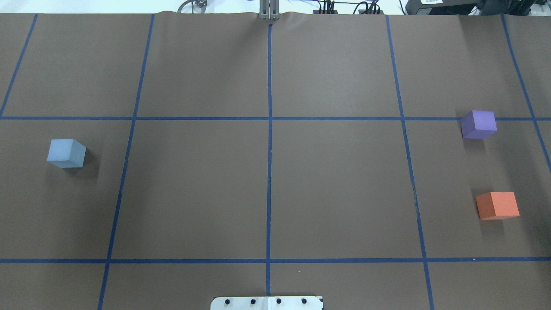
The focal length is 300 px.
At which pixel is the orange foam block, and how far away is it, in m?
(496, 205), 0.755 m
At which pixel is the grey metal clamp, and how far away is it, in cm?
(202, 4), 116.9 cm
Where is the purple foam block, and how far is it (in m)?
(475, 124), 0.836 m
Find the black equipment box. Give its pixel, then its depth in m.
(413, 7), 1.142 m
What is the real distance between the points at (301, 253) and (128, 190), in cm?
49.6
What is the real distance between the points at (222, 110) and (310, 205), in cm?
38.3
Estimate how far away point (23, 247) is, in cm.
75.8
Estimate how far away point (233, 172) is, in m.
0.843
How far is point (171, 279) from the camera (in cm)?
73.8
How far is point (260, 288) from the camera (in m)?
0.733
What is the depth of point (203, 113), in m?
0.907
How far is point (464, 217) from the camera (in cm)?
80.1
